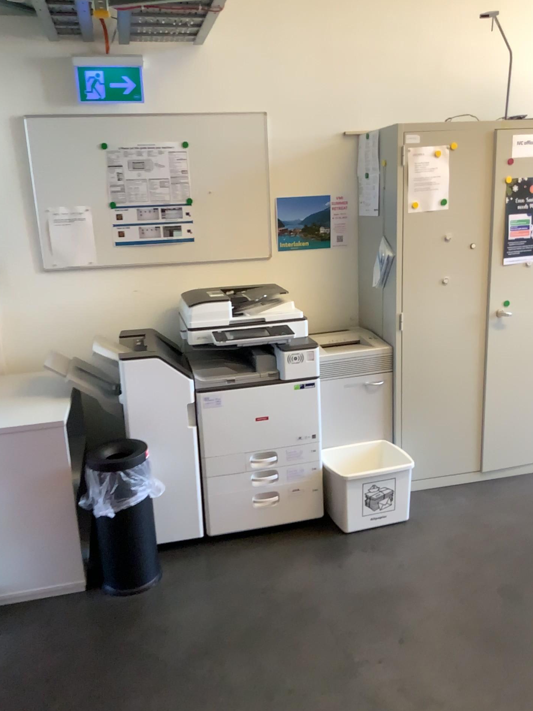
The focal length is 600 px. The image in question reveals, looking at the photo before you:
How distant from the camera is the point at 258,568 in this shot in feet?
8.69

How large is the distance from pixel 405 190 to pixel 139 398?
1578mm

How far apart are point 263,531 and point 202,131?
6.70ft

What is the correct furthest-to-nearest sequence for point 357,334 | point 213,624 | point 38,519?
point 357,334 → point 38,519 → point 213,624

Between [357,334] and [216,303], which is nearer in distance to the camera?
[216,303]

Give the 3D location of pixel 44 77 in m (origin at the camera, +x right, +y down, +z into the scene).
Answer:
(-1.07, -1.34, 2.84)

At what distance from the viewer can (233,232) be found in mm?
3229

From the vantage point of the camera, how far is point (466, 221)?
297cm

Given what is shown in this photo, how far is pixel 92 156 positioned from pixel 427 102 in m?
1.84

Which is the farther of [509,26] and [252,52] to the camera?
[509,26]

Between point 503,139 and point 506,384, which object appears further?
point 506,384

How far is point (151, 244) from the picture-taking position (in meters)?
3.14

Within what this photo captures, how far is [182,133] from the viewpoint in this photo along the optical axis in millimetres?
3034

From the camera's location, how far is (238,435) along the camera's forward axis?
278 centimetres

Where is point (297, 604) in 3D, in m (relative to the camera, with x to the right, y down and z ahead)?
(0.13, 0.99, 2.40)

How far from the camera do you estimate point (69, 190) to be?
299cm

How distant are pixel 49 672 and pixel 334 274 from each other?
92.5 inches

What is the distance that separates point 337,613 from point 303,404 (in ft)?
2.99

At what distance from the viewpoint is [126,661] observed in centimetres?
214

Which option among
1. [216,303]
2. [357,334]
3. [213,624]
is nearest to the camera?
[213,624]

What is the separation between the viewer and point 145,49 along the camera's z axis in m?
2.88

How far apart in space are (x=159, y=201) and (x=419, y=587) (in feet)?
7.24

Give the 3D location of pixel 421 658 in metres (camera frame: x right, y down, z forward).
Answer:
(0.54, 1.06, 2.10)
